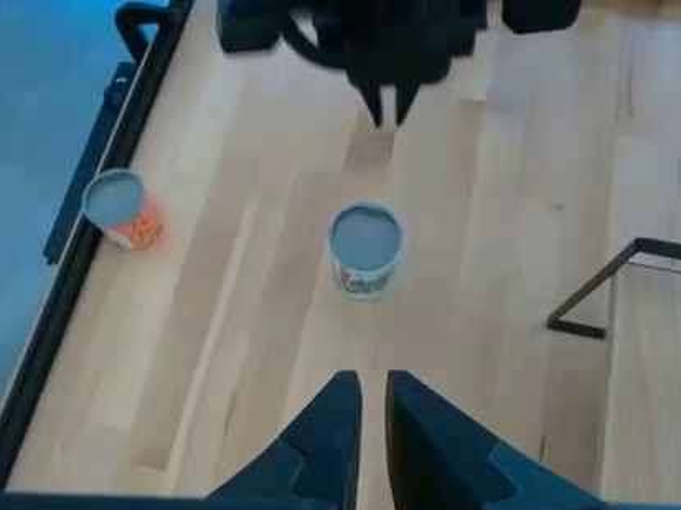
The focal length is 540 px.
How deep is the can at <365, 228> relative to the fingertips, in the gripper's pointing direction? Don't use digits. Fifteen inches.
